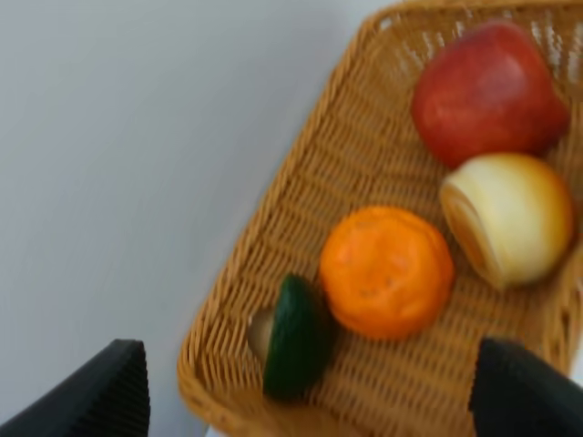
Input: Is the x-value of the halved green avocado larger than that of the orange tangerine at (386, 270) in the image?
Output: no
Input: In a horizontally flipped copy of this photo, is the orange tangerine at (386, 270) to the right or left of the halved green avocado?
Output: left
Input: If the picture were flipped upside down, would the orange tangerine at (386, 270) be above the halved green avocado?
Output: no
